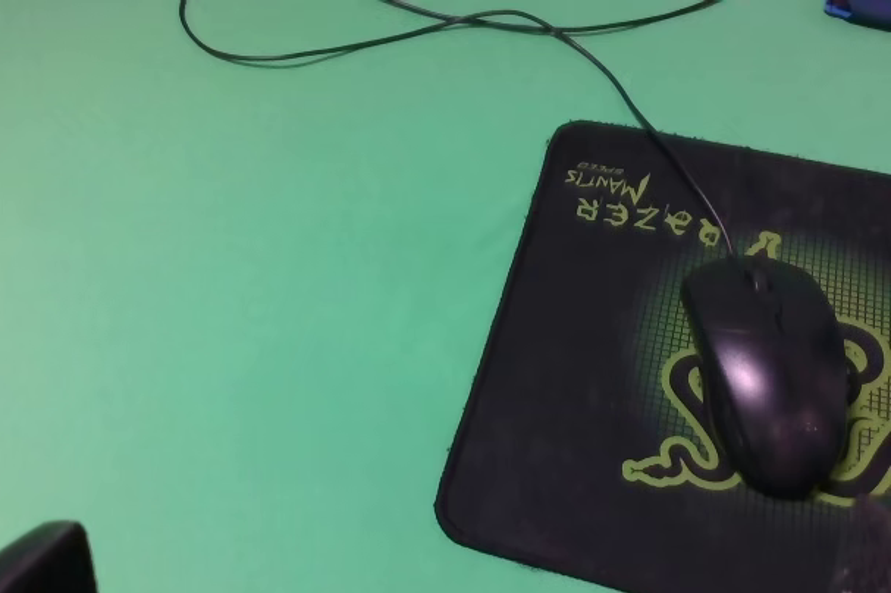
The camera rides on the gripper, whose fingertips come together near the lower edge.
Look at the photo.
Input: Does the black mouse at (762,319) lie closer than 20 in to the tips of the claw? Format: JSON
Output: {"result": true}
